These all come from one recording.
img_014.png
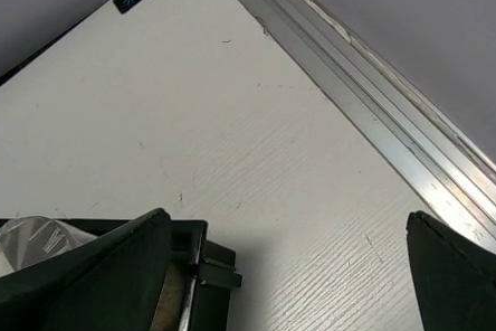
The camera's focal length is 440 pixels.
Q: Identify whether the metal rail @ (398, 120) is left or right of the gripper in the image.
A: right
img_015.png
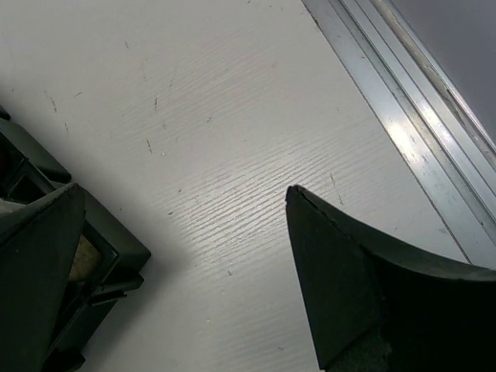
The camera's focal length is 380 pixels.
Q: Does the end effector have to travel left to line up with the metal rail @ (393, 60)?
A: no
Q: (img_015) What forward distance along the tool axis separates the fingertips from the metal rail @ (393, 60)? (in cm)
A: 18.5 centimeters
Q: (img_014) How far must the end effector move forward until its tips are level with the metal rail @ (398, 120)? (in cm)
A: 21.0 centimeters
